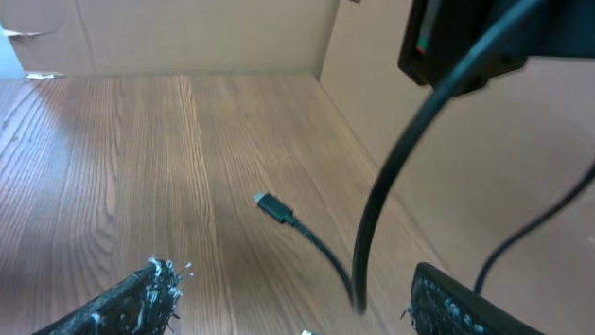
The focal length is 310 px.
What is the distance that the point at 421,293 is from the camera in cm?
8.8

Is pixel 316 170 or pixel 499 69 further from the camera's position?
pixel 316 170

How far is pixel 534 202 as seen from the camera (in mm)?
403

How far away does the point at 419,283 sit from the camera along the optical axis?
8.9 cm

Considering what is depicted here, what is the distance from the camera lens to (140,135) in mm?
660

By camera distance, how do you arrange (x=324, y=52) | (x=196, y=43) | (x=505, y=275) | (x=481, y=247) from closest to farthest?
1. (x=505, y=275)
2. (x=481, y=247)
3. (x=196, y=43)
4. (x=324, y=52)

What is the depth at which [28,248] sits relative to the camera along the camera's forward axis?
1.488 ft

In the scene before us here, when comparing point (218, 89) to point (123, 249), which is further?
point (218, 89)

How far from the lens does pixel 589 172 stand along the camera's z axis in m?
0.344

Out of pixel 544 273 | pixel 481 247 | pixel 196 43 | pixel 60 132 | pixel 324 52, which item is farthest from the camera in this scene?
pixel 324 52

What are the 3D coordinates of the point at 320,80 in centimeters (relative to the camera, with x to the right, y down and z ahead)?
(7.0, -26.9, 95.0)

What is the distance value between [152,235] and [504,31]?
1.749 ft

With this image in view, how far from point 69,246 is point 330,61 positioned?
2.437 ft

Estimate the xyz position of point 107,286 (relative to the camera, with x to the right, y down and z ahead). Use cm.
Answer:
(-27.1, 16.9, 43.4)

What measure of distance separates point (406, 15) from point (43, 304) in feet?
2.450

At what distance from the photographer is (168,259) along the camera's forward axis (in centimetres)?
47.7

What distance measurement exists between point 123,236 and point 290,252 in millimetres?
273

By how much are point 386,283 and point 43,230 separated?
1.821 feet

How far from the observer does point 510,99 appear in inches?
16.47

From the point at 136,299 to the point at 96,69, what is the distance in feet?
2.989

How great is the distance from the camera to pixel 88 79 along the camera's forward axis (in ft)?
2.550

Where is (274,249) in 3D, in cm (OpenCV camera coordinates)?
(-3.9, 13.9, 52.2)
